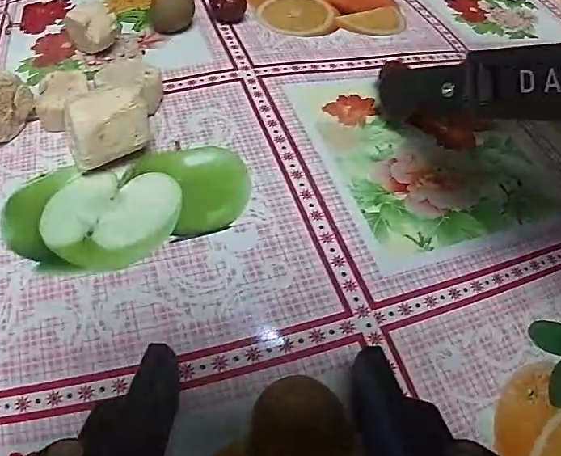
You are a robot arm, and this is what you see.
Operator: Check which of the spot at (161, 121) and the spot at (158, 27) is farther from the camera. Answer in a sentence.
Robot: The more distant is the spot at (158, 27).
Operator: Please report the distance between the lens and the spot at (269, 78). Tell me briefly.
Robot: Roughly 21.0 centimeters from the viewpoint.
Operator: Compared with the spot at (246, 140), is the spot at (360, 373) farther from the camera? Reply YES or NO.
Robot: NO
Operator: Let me check the distance from the spot at (161, 121) to the spot at (158, 27). Tell me briefly.
Robot: Looks like 6.8 centimeters.
Operator: Is the gap between the camera and the spot at (42, 293) smaller than 22 centimeters? Reply YES or NO.
Robot: YES
Operator: How far is the spot at (358, 190) from me, looking through this camera? Answer in a sentence.
Robot: The spot at (358, 190) sits about 17.4 centimeters away.
Operator: The spot at (42, 293) from the spot at (246, 140), distance? Tell me briefly.
Robot: ~9.3 centimeters
